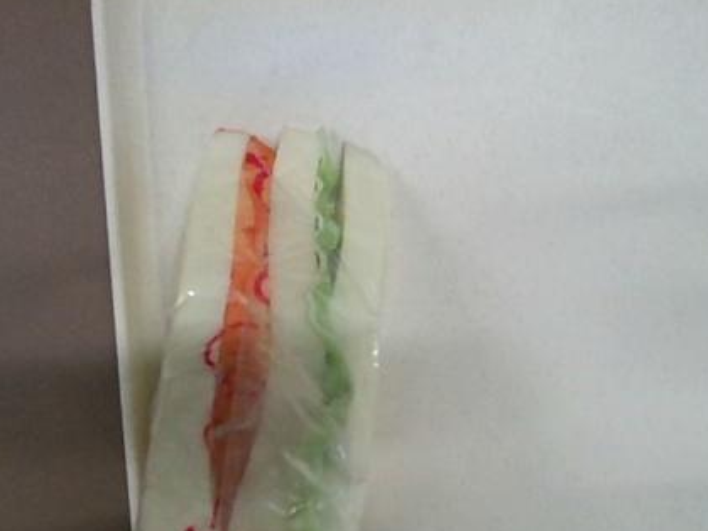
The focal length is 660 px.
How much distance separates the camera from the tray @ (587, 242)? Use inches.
roughly 7.7 in
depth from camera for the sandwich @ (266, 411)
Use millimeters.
roughly 118 mm
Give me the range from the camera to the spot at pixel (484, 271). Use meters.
roughly 0.197 m
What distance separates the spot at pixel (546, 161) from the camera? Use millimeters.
roughly 195 mm
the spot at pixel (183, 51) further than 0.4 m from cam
nope
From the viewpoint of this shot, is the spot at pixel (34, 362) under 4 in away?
nope
